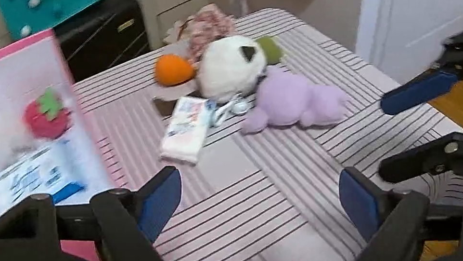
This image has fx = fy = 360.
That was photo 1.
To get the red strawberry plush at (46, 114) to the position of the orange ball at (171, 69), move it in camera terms 14.1 cm to the right, 5.6 cm up and 7.5 cm forward.
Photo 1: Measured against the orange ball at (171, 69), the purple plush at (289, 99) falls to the right in the image.
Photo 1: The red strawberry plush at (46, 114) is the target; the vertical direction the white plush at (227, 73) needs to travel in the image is down.
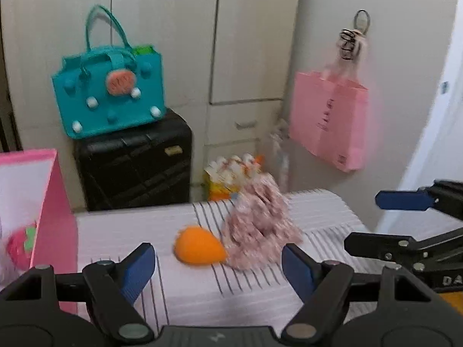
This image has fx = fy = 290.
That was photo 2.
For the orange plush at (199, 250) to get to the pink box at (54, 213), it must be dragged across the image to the left.
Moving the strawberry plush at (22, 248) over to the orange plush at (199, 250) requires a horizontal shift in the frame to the right.
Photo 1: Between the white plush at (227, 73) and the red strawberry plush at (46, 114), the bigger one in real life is the white plush.
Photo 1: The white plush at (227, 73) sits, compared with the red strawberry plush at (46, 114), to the right in the photo.
